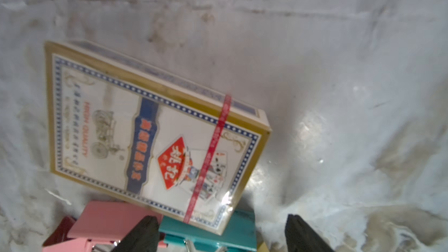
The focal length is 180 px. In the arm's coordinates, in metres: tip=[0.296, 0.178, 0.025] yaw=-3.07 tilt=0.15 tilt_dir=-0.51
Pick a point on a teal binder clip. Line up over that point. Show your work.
Teal binder clip: pixel (238, 239)
Where the gripper would land: (224, 224)
Offset right in the picture ≈ 0.008 m
Offset up in the picture ≈ -0.006 m
Picture right, in the arm's axes = (cos(yaw), sin(yaw)) = (cos(-3.07), sin(-3.07)) = (-0.997, -0.072)
Picture up, in the arm's axes = (-sin(yaw), cos(yaw)) = (0.072, -0.997)
Move = offset right * picture right + offset up * picture up = 0.008 * (-0.997, -0.072) + (-0.006) * (0.072, -0.997) = (-0.008, 0.005) m
Target = tip + move = (0.296, 0.178) + (-0.008, 0.005) = (0.288, 0.183) m
Distance to move = sqrt((-0.008)^2 + 0.005^2) = 0.009 m
Lined up before moving (within 0.02 m)? 0.009 < 0.02, so yes
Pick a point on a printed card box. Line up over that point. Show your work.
Printed card box: pixel (134, 119)
Where the gripper would land: (224, 224)
Offset right in the picture ≈ -0.035 m
Offset up in the picture ≈ 0.056 m
Picture right, in the arm's axes = (cos(yaw), sin(yaw)) = (cos(-3.07), sin(-3.07)) = (-0.997, -0.072)
Picture up, in the arm's axes = (-sin(yaw), cos(yaw)) = (0.072, -0.997)
Move = offset right * picture right + offset up * picture up = -0.035 * (-0.997, -0.072) + 0.056 * (0.072, -0.997) = (0.039, -0.053) m
Target = tip + move = (0.296, 0.178) + (0.039, -0.053) = (0.335, 0.125) m
Distance to move = sqrt(0.039^2 + (-0.053)^2) = 0.066 m
Lined up before moving (within 0.02 m)? 0.066 >= 0.02, so no
